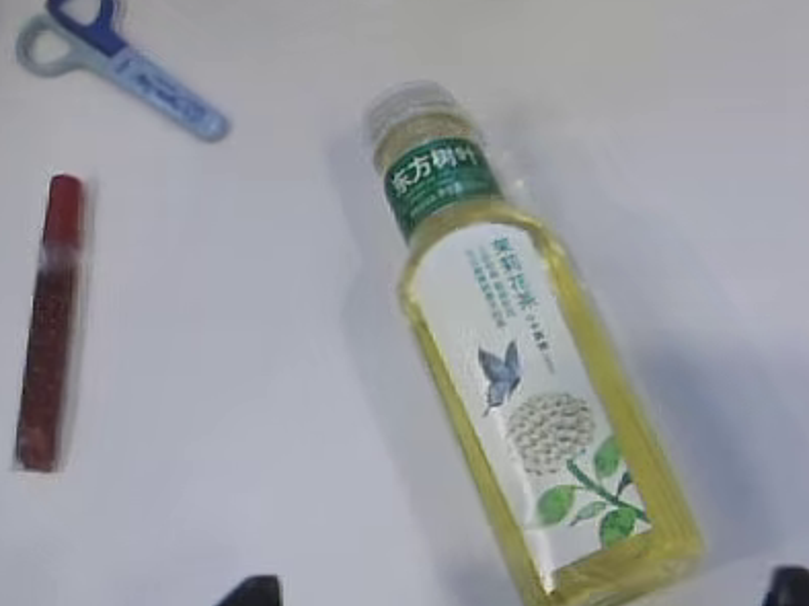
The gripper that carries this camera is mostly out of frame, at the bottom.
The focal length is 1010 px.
Input: Quick check: fingertips to the bottle at pixel <528, 418>, along the approach axis, how far (millimetres)? Reply in plain English.
Output: Only counting the approach direction, the bottle at pixel <528, 418> is forward of the fingertip plane by 176mm.
Input: Can you confirm the jaws are lined up with the bottle at pixel <528, 418> to within 30mm? Reply YES or NO.
Output: NO
